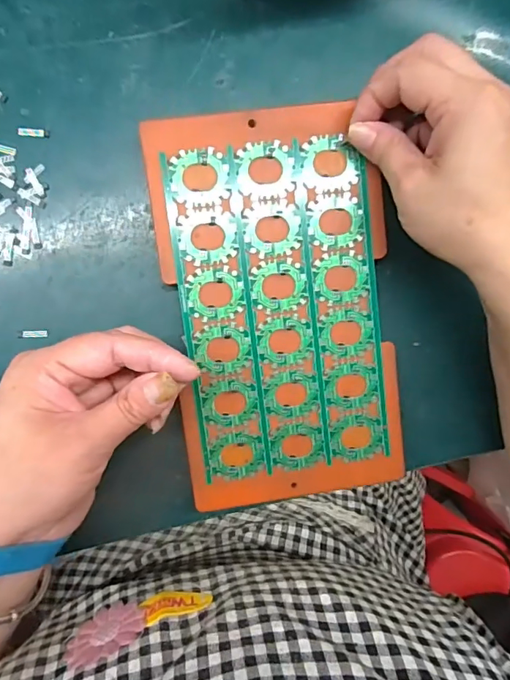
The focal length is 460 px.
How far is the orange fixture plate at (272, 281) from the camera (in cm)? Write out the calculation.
Edges: (251, 109), (311, 494)
Real span: about 24.1 cm
Span in the image = sqrt((311 - 251)^2 + (494 - 109)^2) = 390 px
Distance from the camera = focal length * real span / span in the image = 460 * 24.1 / 390 = 28.4 cm
